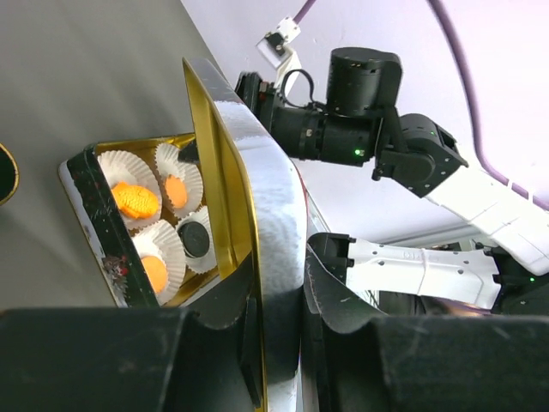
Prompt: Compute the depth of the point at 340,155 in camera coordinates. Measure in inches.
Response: 14.2 inches.

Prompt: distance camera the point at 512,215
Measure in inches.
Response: 14.3 inches.

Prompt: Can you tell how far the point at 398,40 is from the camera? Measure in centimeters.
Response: 56.5 centimeters.

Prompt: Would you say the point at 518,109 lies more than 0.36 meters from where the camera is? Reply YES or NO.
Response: YES.

